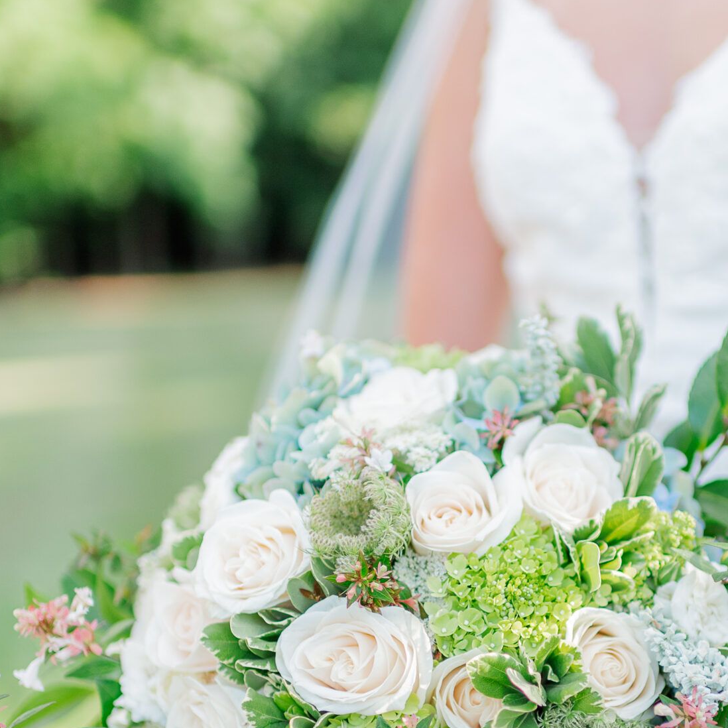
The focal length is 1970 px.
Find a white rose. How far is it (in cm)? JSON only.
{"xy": [356, 658], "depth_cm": 86.8}
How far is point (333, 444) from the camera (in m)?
0.929
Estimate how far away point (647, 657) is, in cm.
87.4
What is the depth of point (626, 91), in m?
1.242
